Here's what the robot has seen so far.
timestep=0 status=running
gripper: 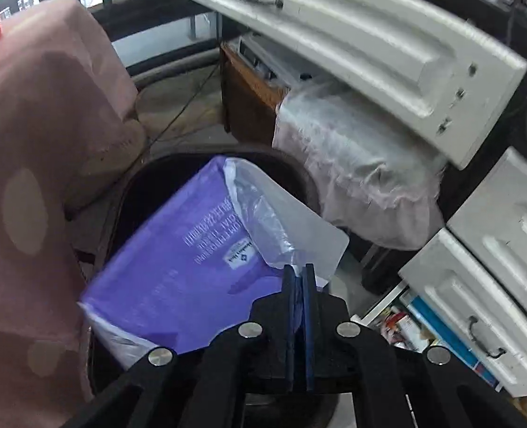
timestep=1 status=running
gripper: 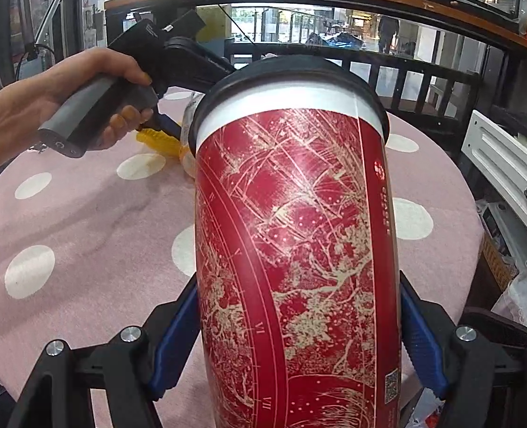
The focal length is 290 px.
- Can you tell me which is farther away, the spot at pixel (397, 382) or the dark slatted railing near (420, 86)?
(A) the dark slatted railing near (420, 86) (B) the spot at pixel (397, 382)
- A
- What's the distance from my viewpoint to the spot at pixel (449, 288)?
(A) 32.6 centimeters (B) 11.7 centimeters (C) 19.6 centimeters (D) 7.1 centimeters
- C
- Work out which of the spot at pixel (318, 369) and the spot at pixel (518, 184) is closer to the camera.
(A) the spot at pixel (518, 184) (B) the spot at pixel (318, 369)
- B
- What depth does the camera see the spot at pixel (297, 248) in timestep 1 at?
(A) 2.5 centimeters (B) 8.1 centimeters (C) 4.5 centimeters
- B
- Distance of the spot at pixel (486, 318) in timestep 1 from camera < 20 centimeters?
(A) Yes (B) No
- B
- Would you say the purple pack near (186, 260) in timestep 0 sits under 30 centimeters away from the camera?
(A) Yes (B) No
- A
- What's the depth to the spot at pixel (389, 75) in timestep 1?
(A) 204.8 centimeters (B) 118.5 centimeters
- B
